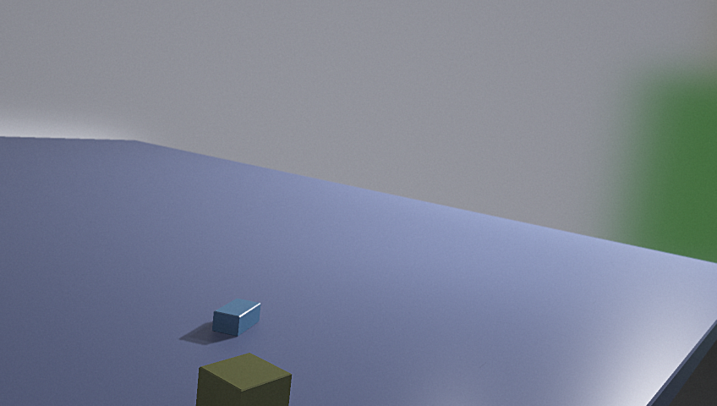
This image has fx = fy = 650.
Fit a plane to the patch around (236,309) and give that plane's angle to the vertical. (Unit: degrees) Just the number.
90
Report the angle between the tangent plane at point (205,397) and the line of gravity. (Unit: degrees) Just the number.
0
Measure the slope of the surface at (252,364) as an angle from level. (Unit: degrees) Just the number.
0
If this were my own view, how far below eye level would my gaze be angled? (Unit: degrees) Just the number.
9
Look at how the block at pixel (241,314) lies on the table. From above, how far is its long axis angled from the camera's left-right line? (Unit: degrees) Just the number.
74
